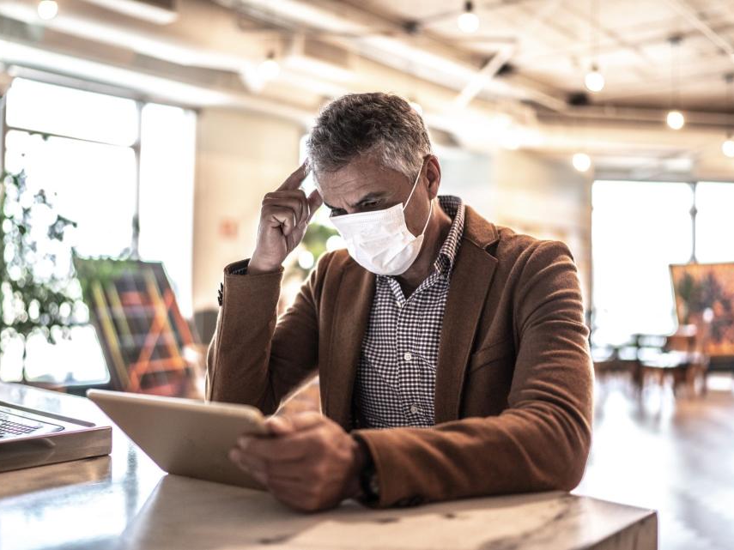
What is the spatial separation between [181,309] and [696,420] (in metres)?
5.96

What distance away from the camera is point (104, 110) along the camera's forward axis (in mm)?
8671

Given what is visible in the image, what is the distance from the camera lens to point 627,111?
12308 millimetres

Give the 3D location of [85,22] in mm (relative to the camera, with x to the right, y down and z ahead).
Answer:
(-2196, -1968, 6044)

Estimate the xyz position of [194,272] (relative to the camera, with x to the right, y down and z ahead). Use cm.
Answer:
(-210, -3, 943)

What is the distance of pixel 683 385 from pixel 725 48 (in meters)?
5.30

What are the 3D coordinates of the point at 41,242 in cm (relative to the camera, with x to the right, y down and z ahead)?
(-268, -27, 637)

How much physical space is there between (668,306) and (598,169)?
2800 mm

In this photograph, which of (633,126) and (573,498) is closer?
(573,498)

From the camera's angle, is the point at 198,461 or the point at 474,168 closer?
the point at 198,461

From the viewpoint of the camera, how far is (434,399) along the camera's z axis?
1.77 meters

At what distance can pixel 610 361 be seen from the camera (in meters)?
11.4

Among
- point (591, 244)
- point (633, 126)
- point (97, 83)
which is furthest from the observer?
point (591, 244)

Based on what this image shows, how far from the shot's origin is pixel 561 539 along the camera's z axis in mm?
1046

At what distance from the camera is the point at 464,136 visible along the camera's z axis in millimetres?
11168

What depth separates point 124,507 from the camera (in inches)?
47.4

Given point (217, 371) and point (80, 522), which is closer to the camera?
point (80, 522)

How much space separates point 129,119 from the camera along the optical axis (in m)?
8.94

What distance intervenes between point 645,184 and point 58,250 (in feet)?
35.8

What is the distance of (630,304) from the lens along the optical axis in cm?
1410

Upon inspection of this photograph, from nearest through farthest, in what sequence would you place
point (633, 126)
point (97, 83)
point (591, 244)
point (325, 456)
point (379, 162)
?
point (325, 456), point (379, 162), point (97, 83), point (633, 126), point (591, 244)

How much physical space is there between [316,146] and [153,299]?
226 inches

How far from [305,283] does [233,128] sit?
7847 millimetres
